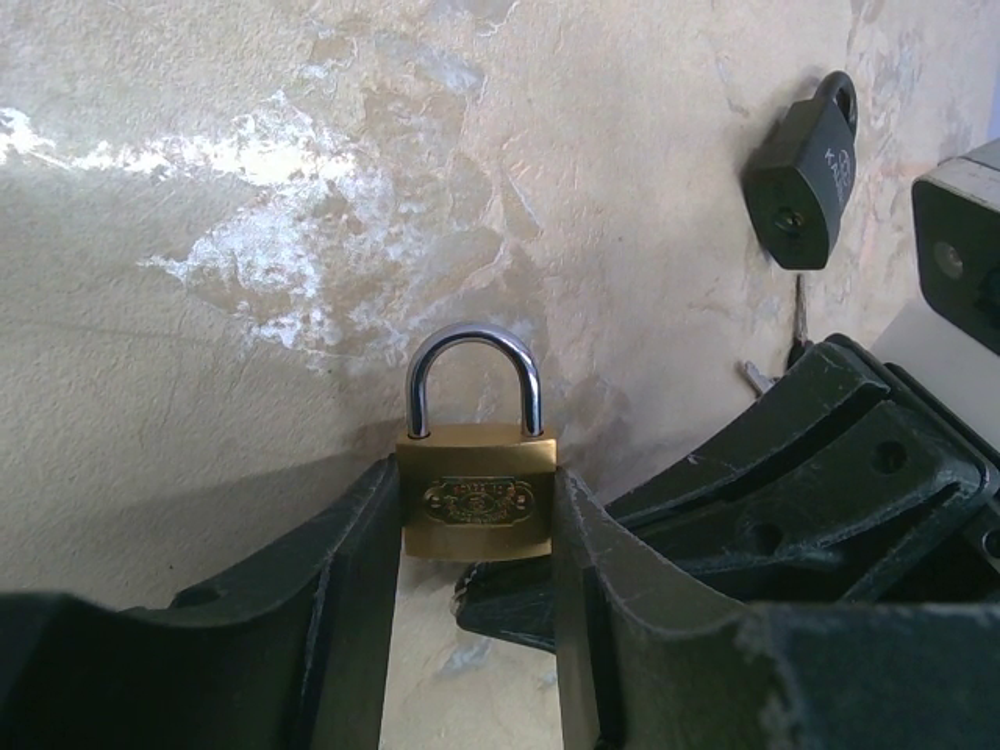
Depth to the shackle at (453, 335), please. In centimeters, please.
13.2 cm
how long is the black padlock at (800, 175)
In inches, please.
3.3 in
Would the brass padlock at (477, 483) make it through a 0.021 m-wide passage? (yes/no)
No
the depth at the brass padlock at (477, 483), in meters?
0.140 m
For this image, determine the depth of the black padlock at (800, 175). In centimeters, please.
23.2 cm
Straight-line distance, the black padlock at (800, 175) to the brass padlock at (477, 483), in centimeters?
18.2 cm
